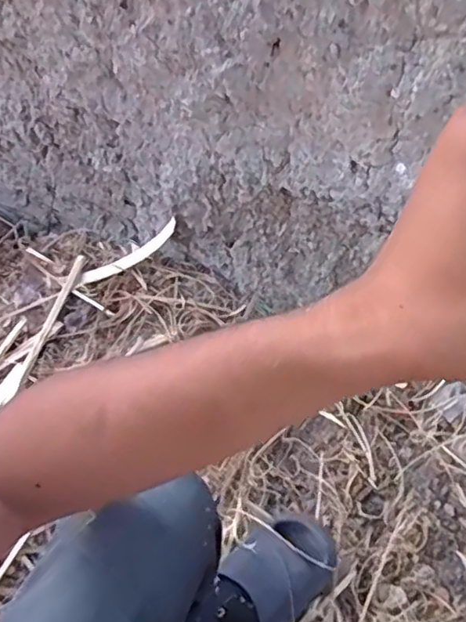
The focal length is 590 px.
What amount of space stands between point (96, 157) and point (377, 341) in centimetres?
115.5

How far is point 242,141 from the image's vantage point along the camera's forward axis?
1013mm

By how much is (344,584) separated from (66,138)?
1014 millimetres

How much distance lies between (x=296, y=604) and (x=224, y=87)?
2.565ft

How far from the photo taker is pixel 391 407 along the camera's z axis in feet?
3.523

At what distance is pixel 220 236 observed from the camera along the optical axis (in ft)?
3.938

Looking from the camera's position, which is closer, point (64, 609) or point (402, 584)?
point (64, 609)

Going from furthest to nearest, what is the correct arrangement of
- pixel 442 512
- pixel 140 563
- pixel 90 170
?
pixel 90 170 → pixel 442 512 → pixel 140 563

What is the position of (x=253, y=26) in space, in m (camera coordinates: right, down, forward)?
(0.030, -0.422, 0.847)

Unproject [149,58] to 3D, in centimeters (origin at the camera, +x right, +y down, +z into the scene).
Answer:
(-14.2, -42.9, 97.7)

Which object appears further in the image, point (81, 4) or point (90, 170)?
point (90, 170)

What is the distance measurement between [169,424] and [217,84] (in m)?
0.798

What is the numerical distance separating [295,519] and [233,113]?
66.0cm

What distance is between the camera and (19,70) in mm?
1231

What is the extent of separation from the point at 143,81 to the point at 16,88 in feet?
1.292

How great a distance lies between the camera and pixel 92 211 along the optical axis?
54.88 inches

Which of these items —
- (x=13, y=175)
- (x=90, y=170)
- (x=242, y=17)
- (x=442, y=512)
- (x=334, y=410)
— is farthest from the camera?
(x=13, y=175)

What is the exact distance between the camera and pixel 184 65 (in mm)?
957

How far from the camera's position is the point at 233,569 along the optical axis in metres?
0.859

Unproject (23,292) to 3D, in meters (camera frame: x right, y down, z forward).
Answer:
(-0.455, -0.042, 1.298)

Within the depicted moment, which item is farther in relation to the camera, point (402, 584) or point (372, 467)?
point (372, 467)

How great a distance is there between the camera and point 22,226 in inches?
61.44

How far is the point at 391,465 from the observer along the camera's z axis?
1.026m
